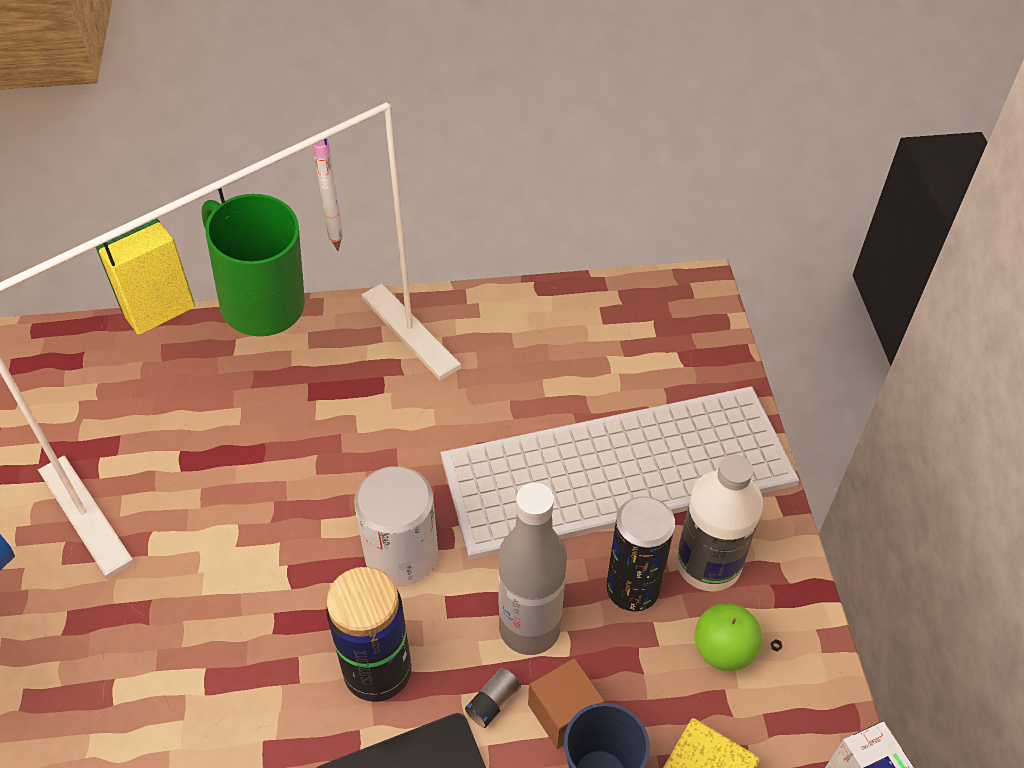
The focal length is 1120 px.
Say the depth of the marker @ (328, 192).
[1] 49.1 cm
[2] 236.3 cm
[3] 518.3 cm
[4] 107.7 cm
4
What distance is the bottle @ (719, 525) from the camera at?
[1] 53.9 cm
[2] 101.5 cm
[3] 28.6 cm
2
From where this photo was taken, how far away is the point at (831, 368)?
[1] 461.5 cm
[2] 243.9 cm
2
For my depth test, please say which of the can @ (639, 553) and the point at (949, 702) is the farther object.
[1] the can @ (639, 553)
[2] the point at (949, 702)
2
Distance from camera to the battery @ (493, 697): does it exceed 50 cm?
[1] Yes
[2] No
1
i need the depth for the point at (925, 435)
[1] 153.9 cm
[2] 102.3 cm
1
